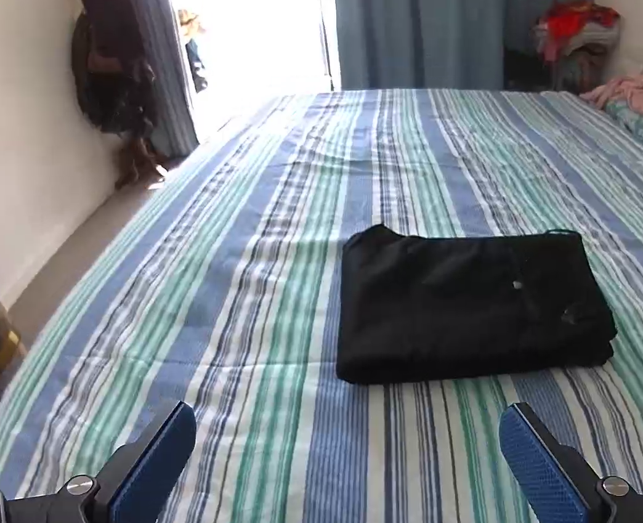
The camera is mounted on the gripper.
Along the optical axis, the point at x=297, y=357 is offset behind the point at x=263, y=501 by 145 millimeters.
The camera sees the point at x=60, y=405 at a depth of 395 millimeters.
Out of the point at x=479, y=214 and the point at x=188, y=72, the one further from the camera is the point at x=188, y=72.
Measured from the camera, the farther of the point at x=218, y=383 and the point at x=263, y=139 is the point at x=263, y=139.
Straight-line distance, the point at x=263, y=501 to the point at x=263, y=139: 1028 millimeters.
